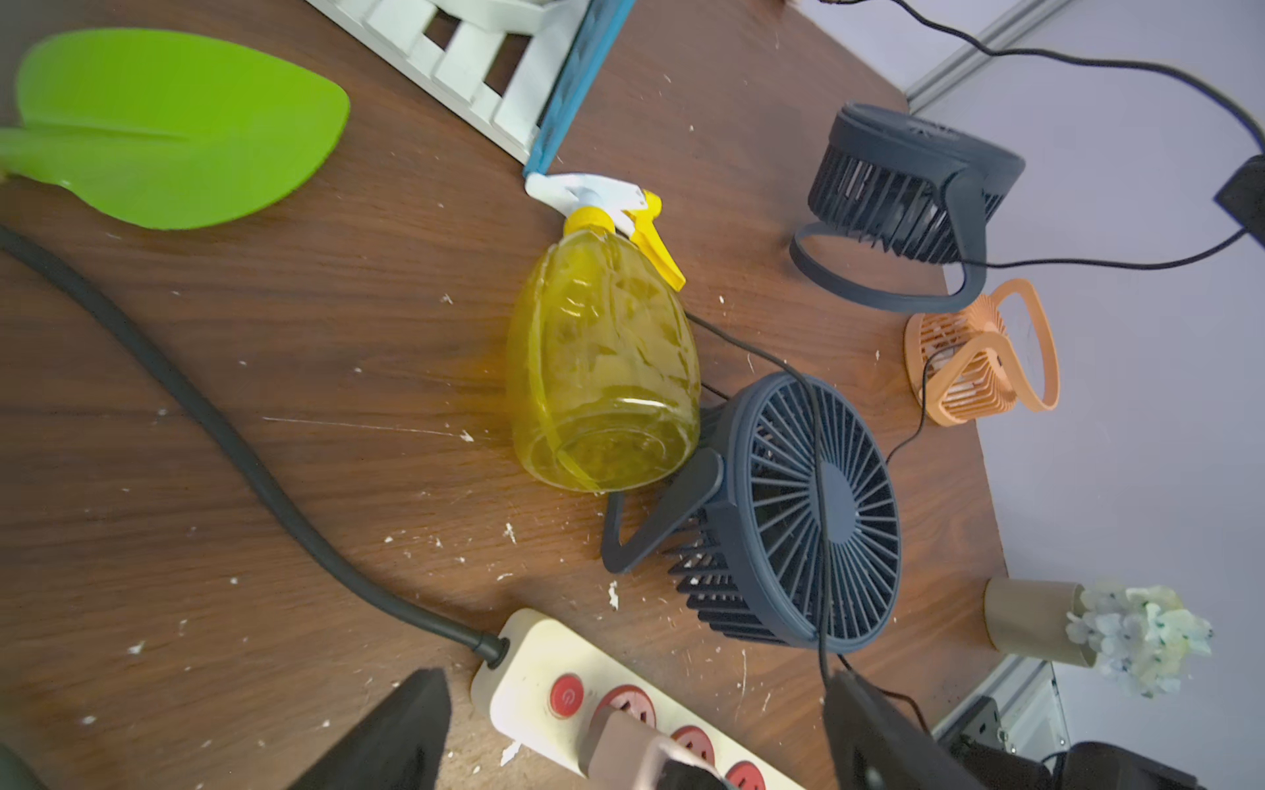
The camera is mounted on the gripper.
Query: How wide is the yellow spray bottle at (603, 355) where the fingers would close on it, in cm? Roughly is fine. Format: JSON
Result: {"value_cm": 8}
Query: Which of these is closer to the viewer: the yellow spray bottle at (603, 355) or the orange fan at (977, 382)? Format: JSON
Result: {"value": "yellow spray bottle"}
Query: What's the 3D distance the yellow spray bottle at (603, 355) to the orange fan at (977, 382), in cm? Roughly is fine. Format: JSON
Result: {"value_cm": 46}
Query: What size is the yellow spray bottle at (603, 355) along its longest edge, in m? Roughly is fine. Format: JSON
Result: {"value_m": 0.18}
